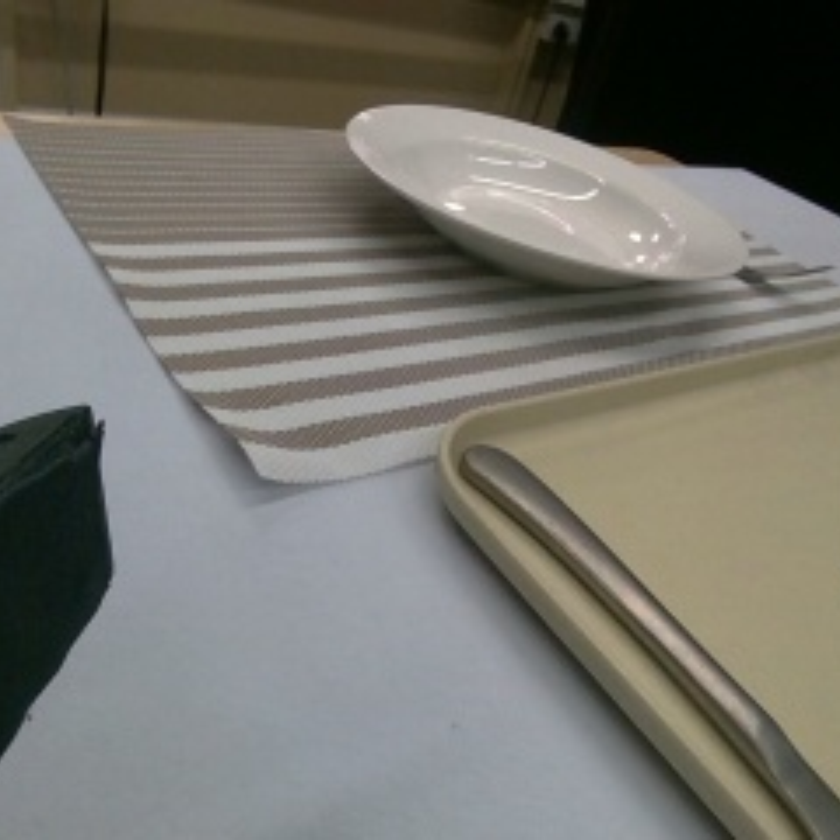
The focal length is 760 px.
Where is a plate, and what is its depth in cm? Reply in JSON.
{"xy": [537, 201], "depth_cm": 45.0}
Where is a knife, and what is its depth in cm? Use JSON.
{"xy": [495, 470], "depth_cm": 22.5}
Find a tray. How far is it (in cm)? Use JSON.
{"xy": [705, 460], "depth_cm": 27.3}
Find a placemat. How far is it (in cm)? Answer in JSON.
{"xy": [334, 330], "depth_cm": 28.6}
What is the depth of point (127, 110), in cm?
141.9
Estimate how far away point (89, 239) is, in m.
0.296
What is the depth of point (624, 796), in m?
0.159
